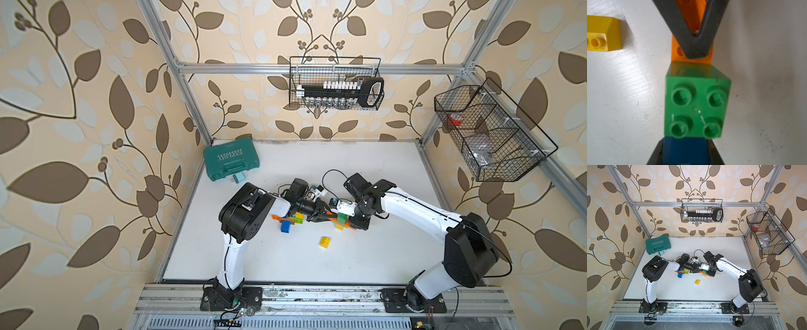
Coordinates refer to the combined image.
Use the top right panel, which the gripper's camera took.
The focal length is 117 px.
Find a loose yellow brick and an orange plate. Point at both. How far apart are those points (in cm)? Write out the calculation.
Loose yellow brick: pixel (596, 33), depth ≈ 10.9 cm
Orange plate: pixel (691, 1), depth ≈ 7.5 cm
Difference across the image ≈ 8.6 cm
Depth difference = 10.9 - 7.5 = 3.4 cm
Distance = √(difference across the image² + depth difference²) = √(8.6² + 3.4²) = 9.2 cm
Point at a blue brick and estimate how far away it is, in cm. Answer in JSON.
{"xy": [684, 149], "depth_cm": 7.8}
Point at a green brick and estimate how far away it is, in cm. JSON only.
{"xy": [695, 104], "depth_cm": 5.9}
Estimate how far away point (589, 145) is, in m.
0.18
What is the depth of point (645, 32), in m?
0.14
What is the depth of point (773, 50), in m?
0.15
